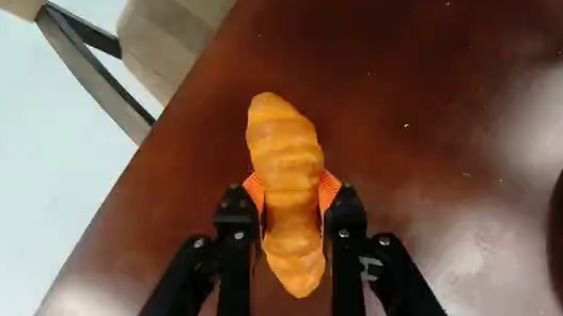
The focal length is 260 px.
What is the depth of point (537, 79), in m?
0.197
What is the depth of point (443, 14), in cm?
19.3
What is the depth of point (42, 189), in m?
0.899
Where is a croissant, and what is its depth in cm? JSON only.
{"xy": [286, 155], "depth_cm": 15.3}
